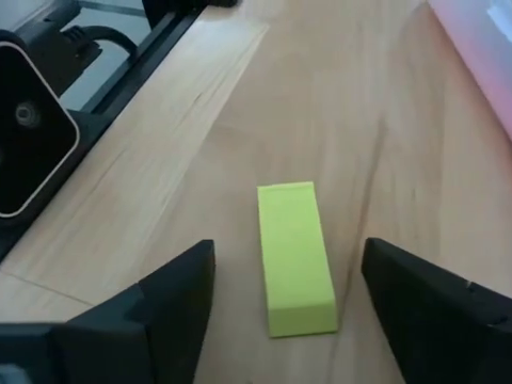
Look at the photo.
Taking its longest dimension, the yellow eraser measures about 0.043 metres.
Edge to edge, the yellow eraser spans 0.017 metres.
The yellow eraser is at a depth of 0.089 metres.
